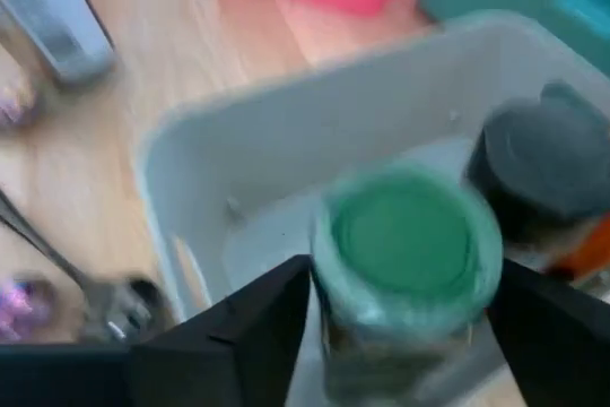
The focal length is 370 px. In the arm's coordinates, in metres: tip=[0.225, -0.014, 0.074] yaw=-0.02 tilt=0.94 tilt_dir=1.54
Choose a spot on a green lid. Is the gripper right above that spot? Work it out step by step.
Green lid: pixel (402, 254)
Going straight down, the gripper lands at: (394, 266)
Gap right in the picture ≈ -0.001 m
Gap up in the picture ≈ -0.008 m (measured in the arm's xy plane; from this camera angle, the point appears above the landing spot)
Picture right, in the arm's axes = (cos(yaw), sin(yaw)) = (cos(-0.02), sin(-0.02)) = (1.000, -0.020)
Picture up, in the arm's axes = (-sin(yaw), cos(yaw)) = (0.020, 1.000)
Move = gap right × picture right + gap up × picture up = -0.001 × (1.000, -0.020) + (-0.008) × (0.020, 1.000) = (-0.001, -0.008) m
Goal = tip + move = (0.225, -0.014) + (-0.001, -0.008) = (0.224, -0.022) m
Length of the move = √((-0.001)² + (-0.008)²) = 0.008 m
Lined up (within 0.02 m)? 0.008 < 0.02, so yes
